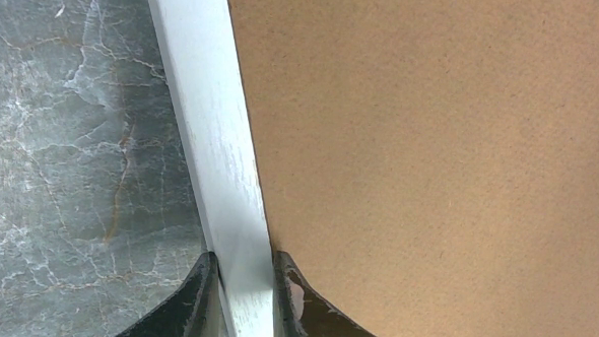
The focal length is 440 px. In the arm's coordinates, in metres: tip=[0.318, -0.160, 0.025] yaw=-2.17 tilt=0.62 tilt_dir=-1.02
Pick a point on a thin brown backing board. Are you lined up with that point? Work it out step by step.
Thin brown backing board: pixel (459, 85)
Where the gripper would land, going straight down: (243, 258)
Error right in the picture: about 0.074 m
Error up in the picture: about 0.057 m
Picture right, in the arm's axes = (cos(yaw), sin(yaw)) = (cos(-2.17), sin(-2.17)) = (-0.564, -0.826)
Picture up, in the arm's axes = (-sin(yaw), cos(yaw)) = (0.826, -0.564)
Move = error right * picture right + error up * picture up = 0.074 * (-0.564, -0.826) + 0.057 * (0.826, -0.564) = (0.005, -0.093) m
New position = tip + move = (0.318, -0.160) + (0.005, -0.093) = (0.323, -0.253) m
Length of the move = sqrt(0.005^2 + (-0.093)^2) = 0.093 m
Lined up (within 0.02 m)? 0.093 >= 0.02, so no
